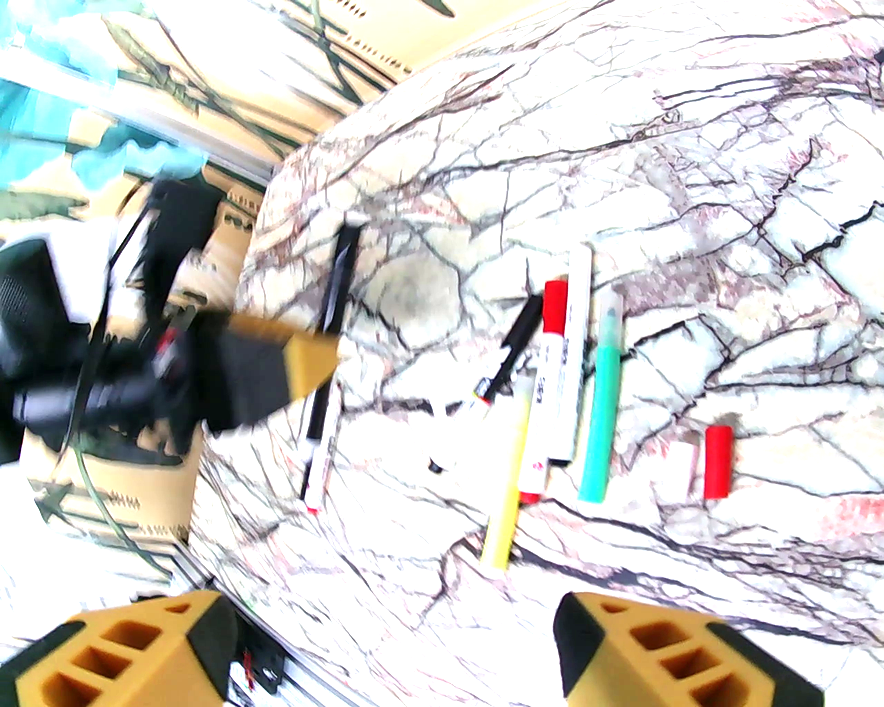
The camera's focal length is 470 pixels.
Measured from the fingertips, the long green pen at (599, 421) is nineteen centimetres away.
